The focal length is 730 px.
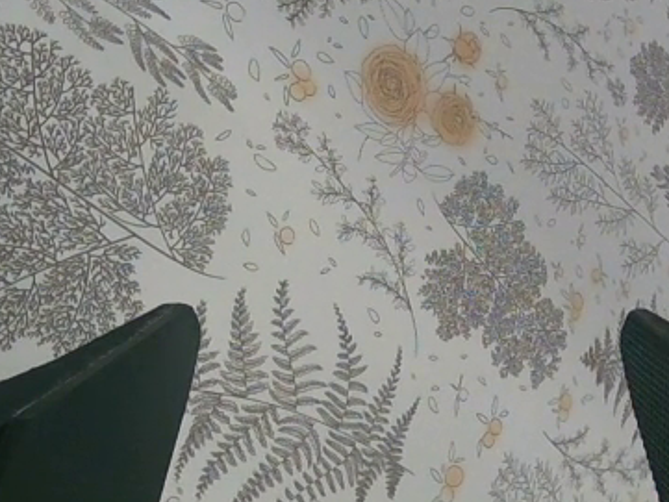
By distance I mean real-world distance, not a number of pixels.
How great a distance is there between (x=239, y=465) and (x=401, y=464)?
86mm

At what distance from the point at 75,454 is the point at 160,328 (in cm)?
3.6

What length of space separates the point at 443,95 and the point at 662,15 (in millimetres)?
222

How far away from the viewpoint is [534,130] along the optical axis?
0.402 meters

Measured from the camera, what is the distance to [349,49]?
33.1 centimetres

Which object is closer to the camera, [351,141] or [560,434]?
[351,141]

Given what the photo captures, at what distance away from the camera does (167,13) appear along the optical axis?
284mm

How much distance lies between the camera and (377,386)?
34.0 centimetres

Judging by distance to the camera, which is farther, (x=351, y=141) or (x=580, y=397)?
(x=580, y=397)

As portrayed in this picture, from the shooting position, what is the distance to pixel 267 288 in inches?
12.13

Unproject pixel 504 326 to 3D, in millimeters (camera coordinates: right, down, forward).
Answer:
(93, 41, 389)

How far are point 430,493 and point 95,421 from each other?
0.280 metres

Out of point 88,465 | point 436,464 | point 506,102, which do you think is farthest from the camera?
point 506,102

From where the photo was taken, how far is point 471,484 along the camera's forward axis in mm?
375

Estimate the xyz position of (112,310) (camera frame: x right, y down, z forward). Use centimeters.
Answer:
(-8.0, 2.1, 27.3)

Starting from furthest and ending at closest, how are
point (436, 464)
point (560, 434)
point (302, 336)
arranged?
point (560, 434) → point (436, 464) → point (302, 336)

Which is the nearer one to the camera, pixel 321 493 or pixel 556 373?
pixel 321 493

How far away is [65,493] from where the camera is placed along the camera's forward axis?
101 millimetres

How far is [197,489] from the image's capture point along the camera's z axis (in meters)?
0.291

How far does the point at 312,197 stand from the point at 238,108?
0.050 m

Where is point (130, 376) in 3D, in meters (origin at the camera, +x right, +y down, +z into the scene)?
(-0.033, 0.020, 0.122)

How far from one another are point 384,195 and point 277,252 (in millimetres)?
63

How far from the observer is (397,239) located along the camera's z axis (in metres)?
0.347
